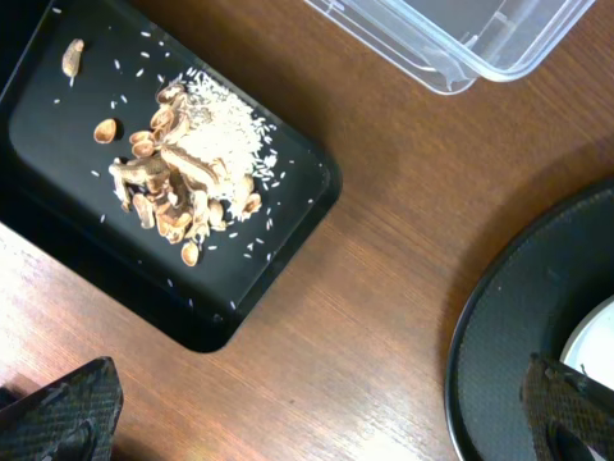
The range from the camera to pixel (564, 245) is 12.9in.
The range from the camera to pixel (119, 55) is 12.8in.
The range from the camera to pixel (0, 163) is 13.8in.
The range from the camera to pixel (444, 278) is 13.5in.
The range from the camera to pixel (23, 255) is 14.5in.
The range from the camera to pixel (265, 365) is 14.7in.
